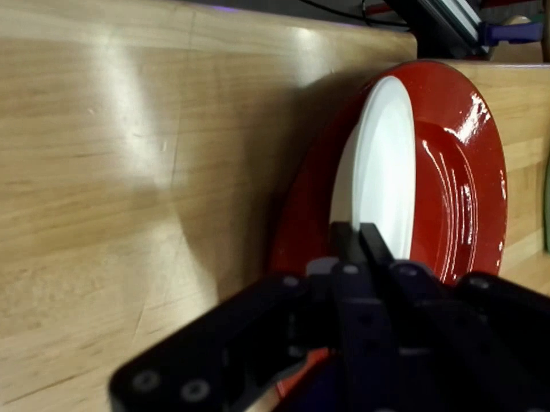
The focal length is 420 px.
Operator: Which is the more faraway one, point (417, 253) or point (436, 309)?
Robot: point (417, 253)
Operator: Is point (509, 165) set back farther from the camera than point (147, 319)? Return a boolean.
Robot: true
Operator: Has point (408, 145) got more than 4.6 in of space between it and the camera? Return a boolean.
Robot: true
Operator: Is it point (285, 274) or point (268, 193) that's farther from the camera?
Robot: point (268, 193)
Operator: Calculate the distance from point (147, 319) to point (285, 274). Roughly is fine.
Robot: 4 in
